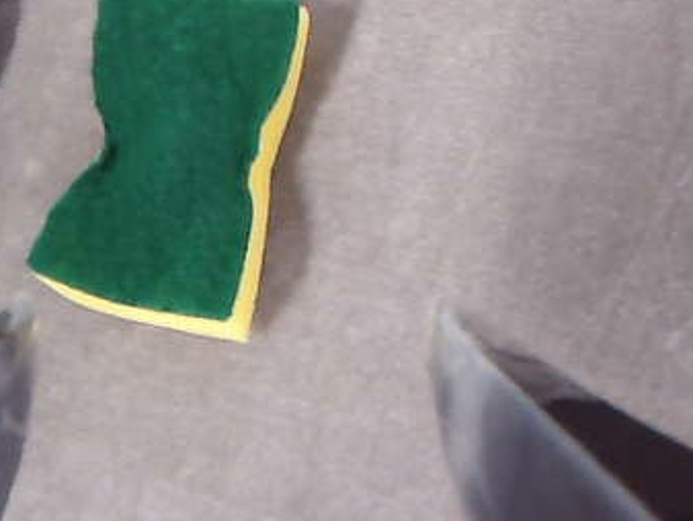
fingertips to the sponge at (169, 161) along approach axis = 0.141 m
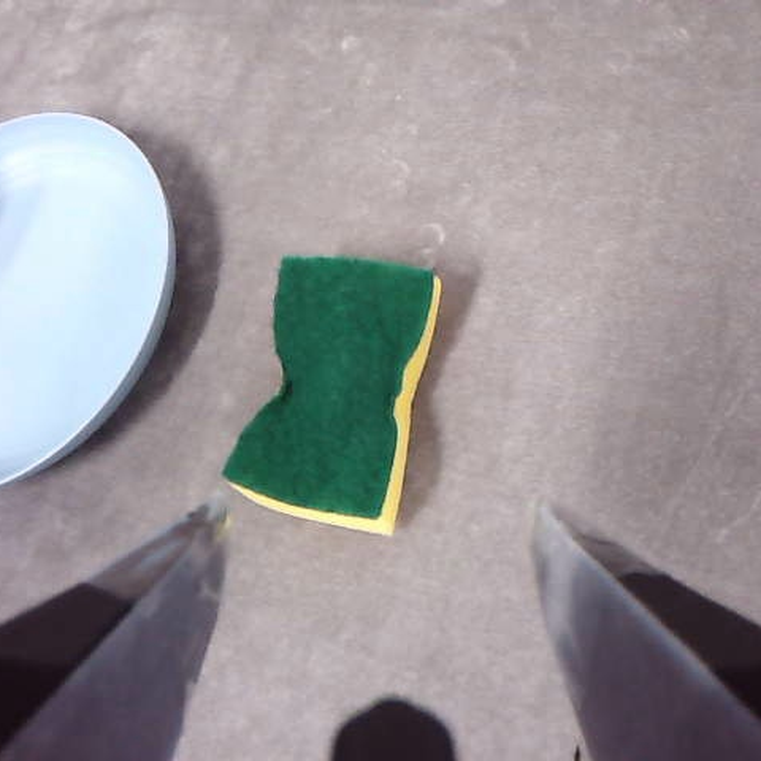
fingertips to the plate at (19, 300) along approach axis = 0.248 m
